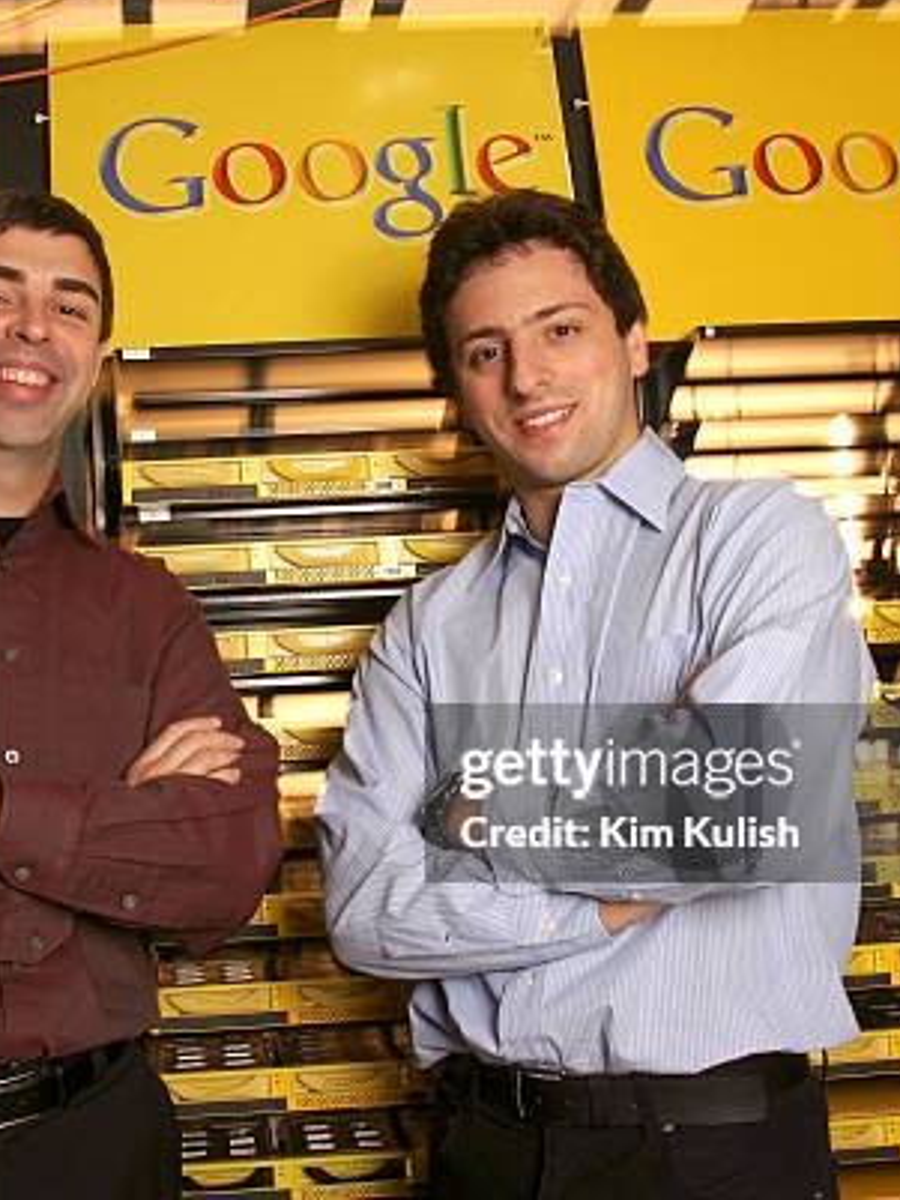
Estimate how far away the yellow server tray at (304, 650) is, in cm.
245.1
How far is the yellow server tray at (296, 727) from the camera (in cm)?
250.8
